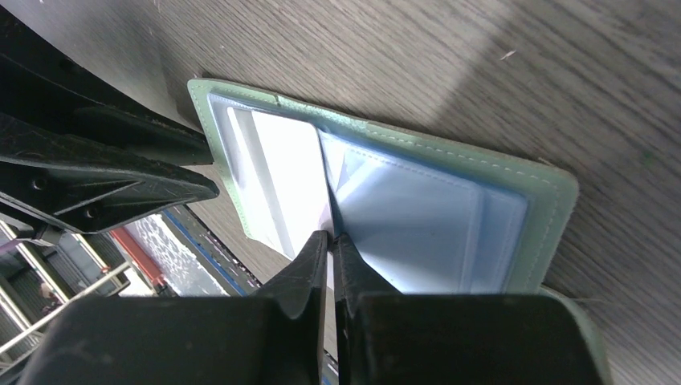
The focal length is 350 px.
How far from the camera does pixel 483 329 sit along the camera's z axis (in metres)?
0.032

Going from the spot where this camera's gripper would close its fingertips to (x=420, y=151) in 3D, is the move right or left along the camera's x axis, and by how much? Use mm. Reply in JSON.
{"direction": "right", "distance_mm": 28}

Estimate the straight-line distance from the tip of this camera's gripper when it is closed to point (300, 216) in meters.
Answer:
0.019

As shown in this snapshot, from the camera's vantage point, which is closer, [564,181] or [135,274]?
[564,181]

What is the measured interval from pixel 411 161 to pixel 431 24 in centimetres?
3.8

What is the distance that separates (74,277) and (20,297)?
434 mm

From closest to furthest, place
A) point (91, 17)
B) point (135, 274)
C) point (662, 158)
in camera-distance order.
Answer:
1. point (662, 158)
2. point (91, 17)
3. point (135, 274)

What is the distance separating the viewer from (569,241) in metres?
0.089

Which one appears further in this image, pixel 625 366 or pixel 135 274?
pixel 135 274

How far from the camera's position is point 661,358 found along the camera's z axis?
9.1cm

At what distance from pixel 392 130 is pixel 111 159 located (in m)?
0.131

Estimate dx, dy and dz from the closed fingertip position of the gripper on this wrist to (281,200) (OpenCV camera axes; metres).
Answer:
(-0.023, -0.016, 0.015)

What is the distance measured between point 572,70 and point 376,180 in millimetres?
62

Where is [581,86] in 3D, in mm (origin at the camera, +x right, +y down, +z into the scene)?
(49, -22, 68)

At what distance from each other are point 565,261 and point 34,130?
7.92 inches

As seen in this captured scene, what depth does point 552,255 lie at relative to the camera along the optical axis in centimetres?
9.2

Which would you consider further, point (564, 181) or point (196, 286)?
point (196, 286)

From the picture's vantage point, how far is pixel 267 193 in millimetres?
170

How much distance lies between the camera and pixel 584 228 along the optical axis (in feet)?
0.278

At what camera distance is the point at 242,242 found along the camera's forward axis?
0.269 metres

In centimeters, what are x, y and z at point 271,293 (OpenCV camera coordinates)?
(-1.5, 2.3, 8.1)

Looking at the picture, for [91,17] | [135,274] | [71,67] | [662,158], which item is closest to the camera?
[662,158]

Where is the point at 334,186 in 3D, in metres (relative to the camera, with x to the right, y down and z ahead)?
(-0.001, -0.004, 0.131)

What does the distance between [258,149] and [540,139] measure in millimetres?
110

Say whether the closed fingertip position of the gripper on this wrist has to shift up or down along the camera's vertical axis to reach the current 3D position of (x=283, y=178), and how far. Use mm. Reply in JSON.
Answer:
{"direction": "up", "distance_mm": 26}

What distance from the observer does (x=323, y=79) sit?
0.374 feet

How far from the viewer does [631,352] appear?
9.6 centimetres
